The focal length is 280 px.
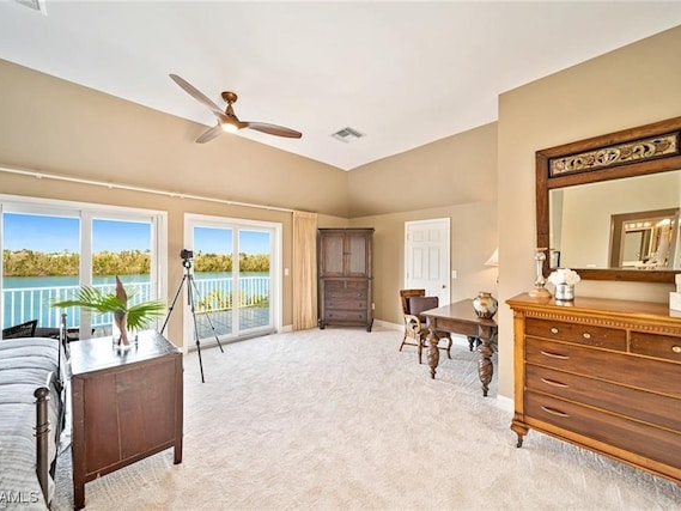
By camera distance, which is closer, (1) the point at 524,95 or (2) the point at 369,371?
(1) the point at 524,95

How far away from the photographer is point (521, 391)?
2.08m

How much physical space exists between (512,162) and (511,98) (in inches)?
23.1

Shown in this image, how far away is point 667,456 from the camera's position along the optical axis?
1575mm

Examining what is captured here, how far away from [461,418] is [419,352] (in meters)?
1.28

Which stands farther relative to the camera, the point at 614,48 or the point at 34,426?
the point at 614,48

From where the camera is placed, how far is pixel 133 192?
3525mm

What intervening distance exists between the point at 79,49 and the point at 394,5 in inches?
97.8

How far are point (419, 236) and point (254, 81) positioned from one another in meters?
3.74

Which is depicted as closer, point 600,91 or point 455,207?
point 600,91

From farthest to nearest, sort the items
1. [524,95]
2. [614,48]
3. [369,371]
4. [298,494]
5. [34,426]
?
[369,371], [524,95], [614,48], [298,494], [34,426]

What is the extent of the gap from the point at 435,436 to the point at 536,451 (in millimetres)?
688

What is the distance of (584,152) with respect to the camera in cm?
224

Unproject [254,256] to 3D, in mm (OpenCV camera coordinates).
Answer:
(-1542, 23, 5036)

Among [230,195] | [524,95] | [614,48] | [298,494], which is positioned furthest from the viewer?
[230,195]

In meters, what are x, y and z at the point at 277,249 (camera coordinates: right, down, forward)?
(-1.18, -0.11, 5.22)

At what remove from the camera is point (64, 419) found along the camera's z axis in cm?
190

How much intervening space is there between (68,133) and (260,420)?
340cm

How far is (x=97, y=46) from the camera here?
2219 mm

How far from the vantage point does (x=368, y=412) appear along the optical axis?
257cm

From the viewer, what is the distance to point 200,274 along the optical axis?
441 cm

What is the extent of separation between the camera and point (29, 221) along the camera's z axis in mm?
2965

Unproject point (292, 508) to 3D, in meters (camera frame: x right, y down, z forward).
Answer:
(-0.27, 1.40, 1.58)
